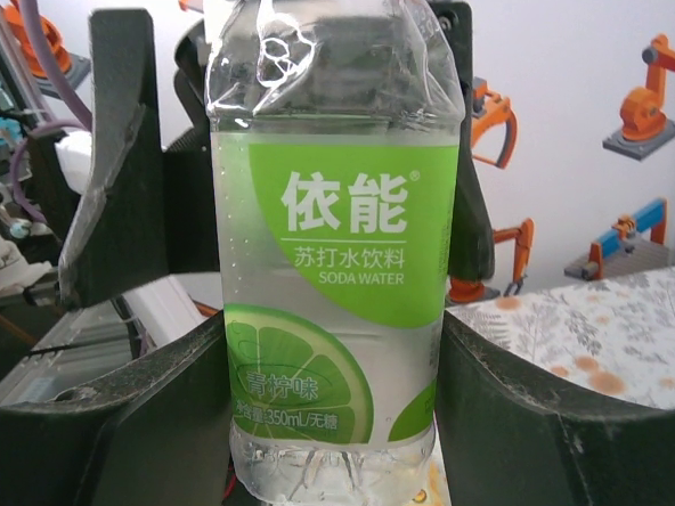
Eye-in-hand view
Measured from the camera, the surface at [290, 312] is 101 millimeters away.
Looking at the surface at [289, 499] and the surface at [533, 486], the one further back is the surface at [289, 499].
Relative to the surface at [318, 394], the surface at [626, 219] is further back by 680 millimeters.
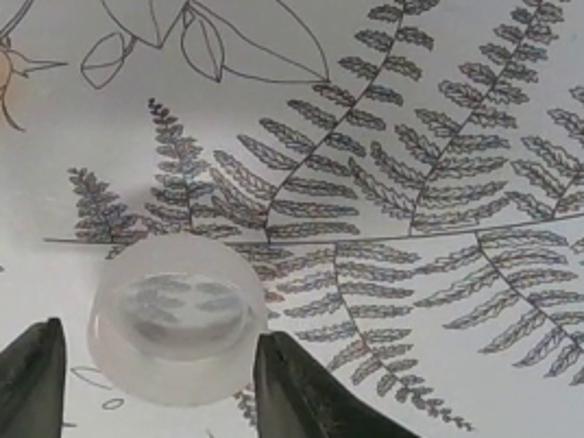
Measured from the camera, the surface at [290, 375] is 118 millimeters away.
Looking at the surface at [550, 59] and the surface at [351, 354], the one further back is the surface at [351, 354].
